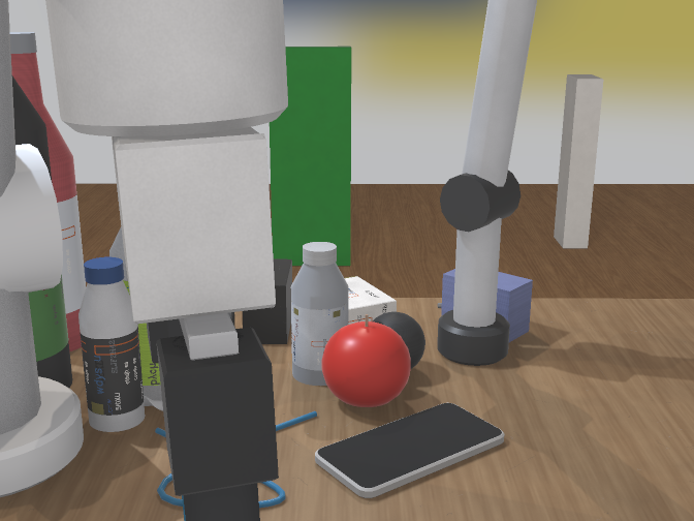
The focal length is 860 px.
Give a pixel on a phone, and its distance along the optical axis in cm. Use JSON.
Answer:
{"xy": [407, 449], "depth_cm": 65.6}

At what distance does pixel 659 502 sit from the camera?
607 mm

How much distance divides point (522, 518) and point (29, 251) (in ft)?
1.25

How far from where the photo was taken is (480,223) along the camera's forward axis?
0.77 m

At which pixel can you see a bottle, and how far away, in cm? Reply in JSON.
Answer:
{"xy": [109, 348], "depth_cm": 67.1}

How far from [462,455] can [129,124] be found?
0.50 metres

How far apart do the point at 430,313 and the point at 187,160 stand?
756 millimetres

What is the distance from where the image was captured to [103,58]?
20.1cm

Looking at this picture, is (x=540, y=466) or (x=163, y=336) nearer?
(x=163, y=336)

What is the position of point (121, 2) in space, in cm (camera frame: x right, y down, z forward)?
(-5.2, -5.9, 19.6)

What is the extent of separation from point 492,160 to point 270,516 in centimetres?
36.3

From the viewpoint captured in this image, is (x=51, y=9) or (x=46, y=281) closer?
(x=51, y=9)

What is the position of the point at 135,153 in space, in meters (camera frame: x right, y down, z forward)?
(-0.049, -0.025, 0.198)

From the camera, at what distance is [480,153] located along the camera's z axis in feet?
2.50

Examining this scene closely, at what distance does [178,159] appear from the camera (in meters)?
0.20

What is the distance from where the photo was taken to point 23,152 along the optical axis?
1.973 feet

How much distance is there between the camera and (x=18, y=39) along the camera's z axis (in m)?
0.76

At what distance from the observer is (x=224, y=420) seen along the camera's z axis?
0.20 meters
